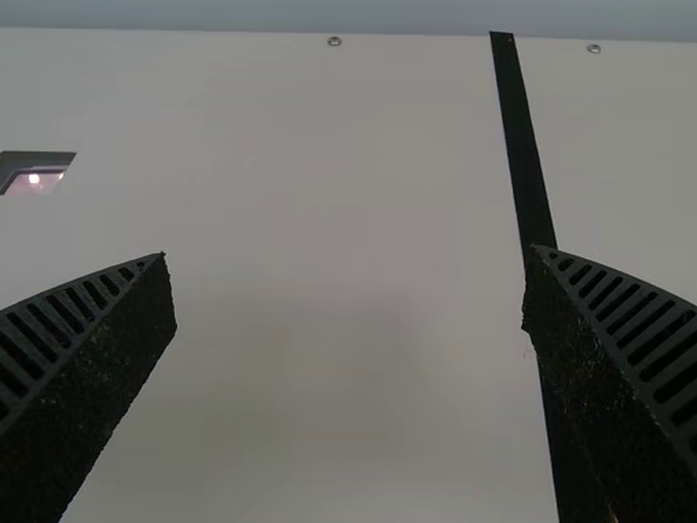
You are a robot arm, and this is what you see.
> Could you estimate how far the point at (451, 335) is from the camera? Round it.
About 0.32 m
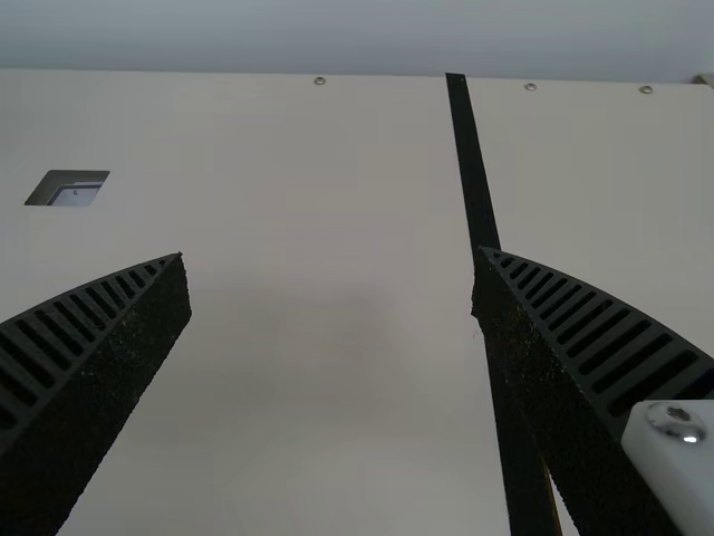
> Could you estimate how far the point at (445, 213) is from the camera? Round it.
About 0.39 m
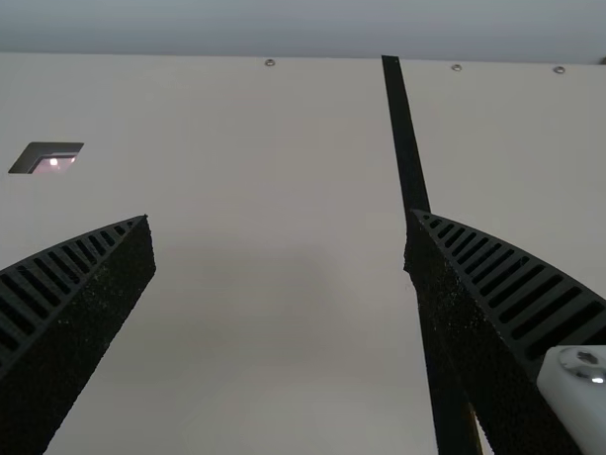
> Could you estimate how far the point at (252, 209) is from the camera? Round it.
About 0.37 m
